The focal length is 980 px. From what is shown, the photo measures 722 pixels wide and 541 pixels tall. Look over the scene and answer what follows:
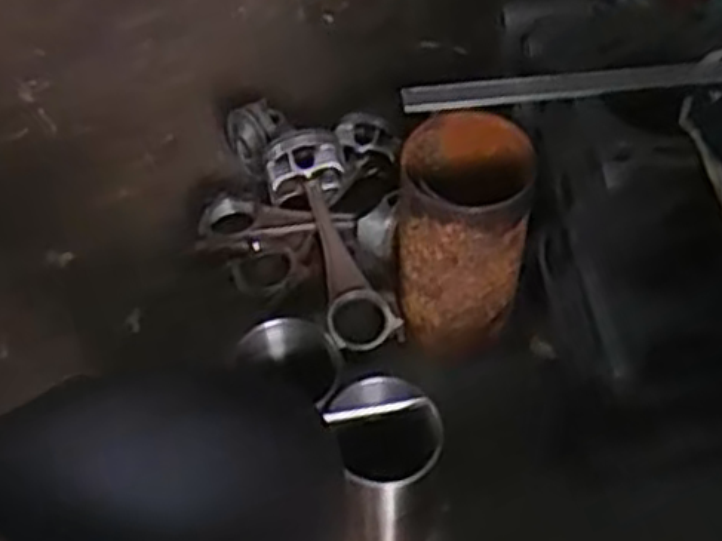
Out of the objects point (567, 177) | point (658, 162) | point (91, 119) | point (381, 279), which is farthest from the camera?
point (91, 119)

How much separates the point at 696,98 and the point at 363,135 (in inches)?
13.62

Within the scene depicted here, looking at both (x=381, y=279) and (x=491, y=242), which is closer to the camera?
(x=491, y=242)

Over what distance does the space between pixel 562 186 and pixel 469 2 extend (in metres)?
0.434

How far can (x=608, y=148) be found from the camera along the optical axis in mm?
593

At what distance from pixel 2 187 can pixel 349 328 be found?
1.229ft

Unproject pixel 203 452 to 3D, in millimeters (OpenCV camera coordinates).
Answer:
(-52, 60, 324)

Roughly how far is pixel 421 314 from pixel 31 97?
1.697ft

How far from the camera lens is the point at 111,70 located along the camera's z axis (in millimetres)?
1042

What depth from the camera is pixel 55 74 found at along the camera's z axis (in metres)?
1.056

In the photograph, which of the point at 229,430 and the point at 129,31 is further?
the point at 129,31

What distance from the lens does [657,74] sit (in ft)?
2.056

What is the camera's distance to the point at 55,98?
1025mm

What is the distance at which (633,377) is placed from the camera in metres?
0.706

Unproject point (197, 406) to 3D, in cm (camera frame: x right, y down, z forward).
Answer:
(-5.6, 4.7, 34.0)

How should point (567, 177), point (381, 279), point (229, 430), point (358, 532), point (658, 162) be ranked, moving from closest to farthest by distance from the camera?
point (229, 430) < point (658, 162) < point (567, 177) < point (358, 532) < point (381, 279)

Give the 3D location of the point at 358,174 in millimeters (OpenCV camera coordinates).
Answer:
(-3, -89, 904)

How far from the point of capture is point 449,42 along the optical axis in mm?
1040

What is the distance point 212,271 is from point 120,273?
0.293ft

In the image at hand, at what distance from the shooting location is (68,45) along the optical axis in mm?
1099

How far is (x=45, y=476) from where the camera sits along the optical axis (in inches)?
12.40

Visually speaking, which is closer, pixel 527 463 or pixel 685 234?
pixel 685 234

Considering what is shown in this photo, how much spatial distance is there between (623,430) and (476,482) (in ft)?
0.373
